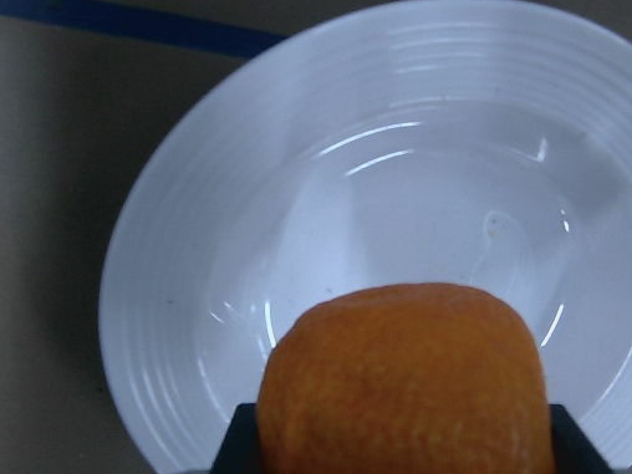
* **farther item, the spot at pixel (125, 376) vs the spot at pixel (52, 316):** spot at pixel (52, 316)
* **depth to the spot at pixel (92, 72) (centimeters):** 19
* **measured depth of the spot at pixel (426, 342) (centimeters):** 14
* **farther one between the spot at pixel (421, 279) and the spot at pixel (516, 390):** spot at pixel (421, 279)
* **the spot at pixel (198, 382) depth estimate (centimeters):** 21
